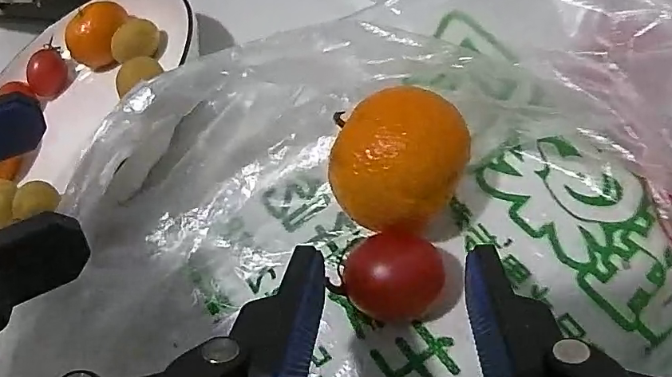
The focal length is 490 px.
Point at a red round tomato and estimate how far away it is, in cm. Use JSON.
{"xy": [393, 275], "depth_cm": 12.6}
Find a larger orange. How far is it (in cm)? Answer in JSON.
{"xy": [402, 149], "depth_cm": 13.0}
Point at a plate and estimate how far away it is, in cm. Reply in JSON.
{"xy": [79, 109], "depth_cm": 23.2}
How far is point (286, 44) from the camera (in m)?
0.159
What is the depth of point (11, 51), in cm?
32.8
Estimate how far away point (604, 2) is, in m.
0.135
